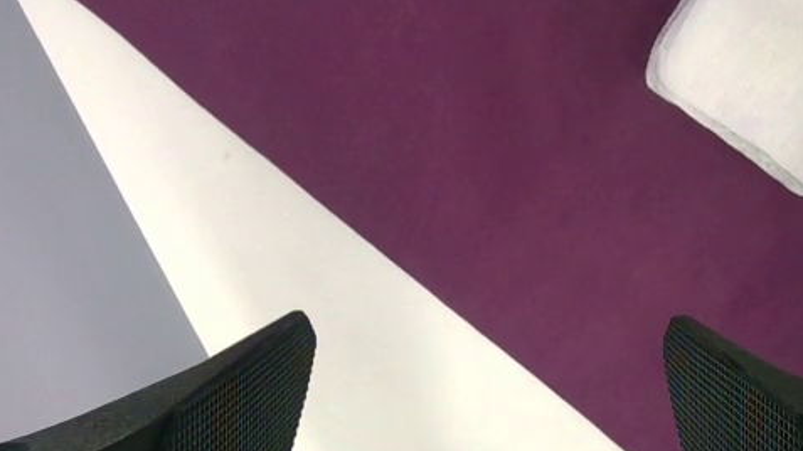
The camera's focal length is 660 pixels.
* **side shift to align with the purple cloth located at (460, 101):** left by 1.1 centimetres
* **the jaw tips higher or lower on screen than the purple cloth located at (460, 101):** lower
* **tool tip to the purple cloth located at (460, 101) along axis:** 11.2 centimetres
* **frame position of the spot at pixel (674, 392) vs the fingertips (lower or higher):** lower
